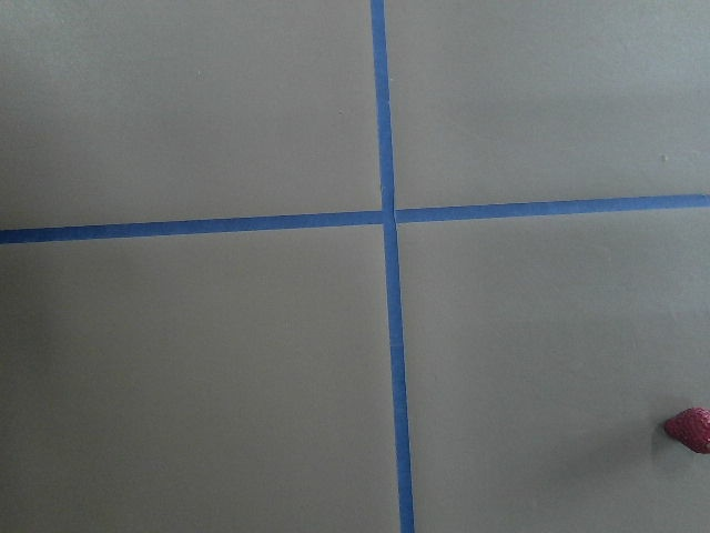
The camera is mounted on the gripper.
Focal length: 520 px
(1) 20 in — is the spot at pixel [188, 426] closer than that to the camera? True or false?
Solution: true
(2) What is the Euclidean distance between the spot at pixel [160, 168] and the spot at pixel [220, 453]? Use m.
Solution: Approximately 0.210 m.
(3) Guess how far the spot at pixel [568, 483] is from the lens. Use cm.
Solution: Around 37.2 cm.
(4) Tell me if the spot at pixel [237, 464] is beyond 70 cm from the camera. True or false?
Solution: false
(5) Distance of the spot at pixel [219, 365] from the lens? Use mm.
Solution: It's roughly 370 mm from the lens.
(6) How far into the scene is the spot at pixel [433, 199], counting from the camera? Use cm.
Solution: 37.7 cm, roughly.
